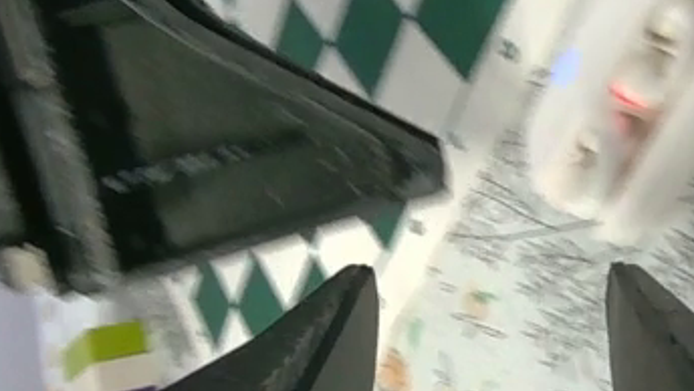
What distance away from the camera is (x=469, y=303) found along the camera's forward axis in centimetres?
27.7

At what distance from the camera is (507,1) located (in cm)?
24.8

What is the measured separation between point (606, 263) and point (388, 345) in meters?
0.11

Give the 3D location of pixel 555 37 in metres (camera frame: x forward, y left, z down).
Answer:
(0.234, -0.058, -0.044)

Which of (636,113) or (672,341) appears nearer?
(672,341)

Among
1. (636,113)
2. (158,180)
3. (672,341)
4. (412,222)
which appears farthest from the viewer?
(412,222)

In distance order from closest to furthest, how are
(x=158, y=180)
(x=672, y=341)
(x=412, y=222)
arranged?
1. (x=672, y=341)
2. (x=158, y=180)
3. (x=412, y=222)

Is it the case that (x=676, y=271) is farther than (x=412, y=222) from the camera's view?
No

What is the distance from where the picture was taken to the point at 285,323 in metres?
0.12

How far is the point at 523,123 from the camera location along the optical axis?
0.25 m

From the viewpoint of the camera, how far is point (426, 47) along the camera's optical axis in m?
0.28

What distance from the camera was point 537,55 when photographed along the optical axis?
240mm

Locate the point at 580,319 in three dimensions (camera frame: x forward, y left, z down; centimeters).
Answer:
(23.6, -6.5, 3.5)

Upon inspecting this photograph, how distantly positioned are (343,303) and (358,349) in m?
0.01

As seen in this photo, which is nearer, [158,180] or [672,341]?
[672,341]

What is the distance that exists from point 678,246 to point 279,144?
0.10m

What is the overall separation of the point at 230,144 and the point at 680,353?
0.443 feet

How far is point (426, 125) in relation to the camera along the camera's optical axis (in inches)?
11.24

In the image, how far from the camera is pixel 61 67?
0.20 m

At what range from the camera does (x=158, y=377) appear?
1.725ft

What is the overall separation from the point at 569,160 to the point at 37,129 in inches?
4.71

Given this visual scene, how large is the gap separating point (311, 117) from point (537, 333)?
0.10 m

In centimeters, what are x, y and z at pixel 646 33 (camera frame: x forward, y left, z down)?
(18.6, -6.7, -3.6)
